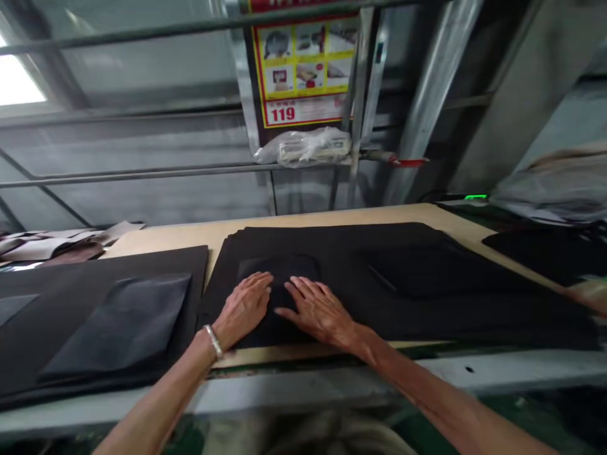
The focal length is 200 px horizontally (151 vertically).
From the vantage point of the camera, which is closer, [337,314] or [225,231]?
[337,314]

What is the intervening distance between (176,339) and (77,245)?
2.121ft

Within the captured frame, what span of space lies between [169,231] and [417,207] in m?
0.965

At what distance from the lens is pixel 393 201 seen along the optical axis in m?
1.184

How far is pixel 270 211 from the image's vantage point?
1682mm

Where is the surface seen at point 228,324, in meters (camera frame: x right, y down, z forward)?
(-0.105, 0.181, 0.267)

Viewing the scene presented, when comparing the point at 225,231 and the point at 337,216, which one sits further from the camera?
the point at 337,216

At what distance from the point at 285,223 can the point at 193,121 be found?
3.934 ft

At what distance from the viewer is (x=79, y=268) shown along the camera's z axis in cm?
47.2

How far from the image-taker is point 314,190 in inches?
69.18

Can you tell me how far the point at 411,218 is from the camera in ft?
2.532

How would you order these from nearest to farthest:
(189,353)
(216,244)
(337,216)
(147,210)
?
(189,353), (216,244), (337,216), (147,210)

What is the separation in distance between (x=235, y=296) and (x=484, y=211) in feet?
3.160

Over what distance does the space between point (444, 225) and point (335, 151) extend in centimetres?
49.8

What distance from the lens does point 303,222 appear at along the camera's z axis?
70.2cm

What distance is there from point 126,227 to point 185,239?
1.145 ft

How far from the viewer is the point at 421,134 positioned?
0.989m

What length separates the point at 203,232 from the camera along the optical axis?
26.03 inches

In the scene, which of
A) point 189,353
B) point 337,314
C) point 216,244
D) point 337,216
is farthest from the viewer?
point 337,216

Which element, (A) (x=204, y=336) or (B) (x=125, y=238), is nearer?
(A) (x=204, y=336)

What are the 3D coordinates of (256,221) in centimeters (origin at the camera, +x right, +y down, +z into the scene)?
(-17.3, -2.9, 71.7)

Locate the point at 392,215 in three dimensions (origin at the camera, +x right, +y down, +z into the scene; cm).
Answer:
(30.5, -5.7, 79.2)

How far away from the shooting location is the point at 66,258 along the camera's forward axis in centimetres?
51.1
